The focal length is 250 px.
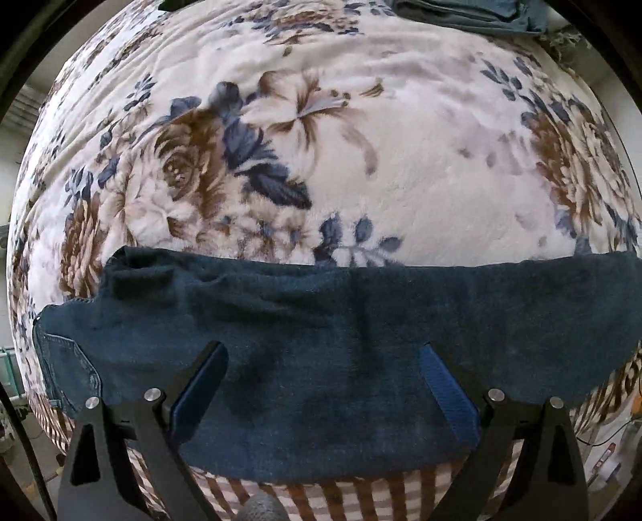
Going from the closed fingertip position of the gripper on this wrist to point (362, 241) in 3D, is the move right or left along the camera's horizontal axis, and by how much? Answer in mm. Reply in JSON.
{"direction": "right", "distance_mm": 28}

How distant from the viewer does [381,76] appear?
0.576 ft

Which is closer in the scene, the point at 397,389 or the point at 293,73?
the point at 397,389

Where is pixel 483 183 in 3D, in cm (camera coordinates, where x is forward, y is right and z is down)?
(16.5, 13.4, -7.5)

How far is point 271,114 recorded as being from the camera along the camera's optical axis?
0.183 meters

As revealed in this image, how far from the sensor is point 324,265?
17.2 cm

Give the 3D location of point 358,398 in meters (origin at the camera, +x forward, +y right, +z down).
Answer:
(0.153, 0.025, 0.086)

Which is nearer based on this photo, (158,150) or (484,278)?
(484,278)

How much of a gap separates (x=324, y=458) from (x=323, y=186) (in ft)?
0.674

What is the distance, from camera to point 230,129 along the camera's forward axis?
0.185m

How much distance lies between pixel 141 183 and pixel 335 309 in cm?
22.2

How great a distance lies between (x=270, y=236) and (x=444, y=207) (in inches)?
5.17

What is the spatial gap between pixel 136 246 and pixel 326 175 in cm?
18.5

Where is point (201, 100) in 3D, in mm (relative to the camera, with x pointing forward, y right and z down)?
(186, -124, -177)

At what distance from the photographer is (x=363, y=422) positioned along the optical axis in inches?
5.89

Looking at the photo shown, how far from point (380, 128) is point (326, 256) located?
0.116 m

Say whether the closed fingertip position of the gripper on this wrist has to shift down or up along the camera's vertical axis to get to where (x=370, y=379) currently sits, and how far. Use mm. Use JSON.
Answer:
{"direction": "down", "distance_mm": 37}

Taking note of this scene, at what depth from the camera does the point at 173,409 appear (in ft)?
0.201

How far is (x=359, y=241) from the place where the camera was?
0.171 m

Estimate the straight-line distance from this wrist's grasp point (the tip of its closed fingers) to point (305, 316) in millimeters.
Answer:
34

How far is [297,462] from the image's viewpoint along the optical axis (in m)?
0.150

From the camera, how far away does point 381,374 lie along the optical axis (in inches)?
6.08

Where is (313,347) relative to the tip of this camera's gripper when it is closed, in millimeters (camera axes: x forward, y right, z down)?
(30, -5, 15)

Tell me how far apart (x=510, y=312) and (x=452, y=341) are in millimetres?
58

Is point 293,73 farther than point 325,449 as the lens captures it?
Yes
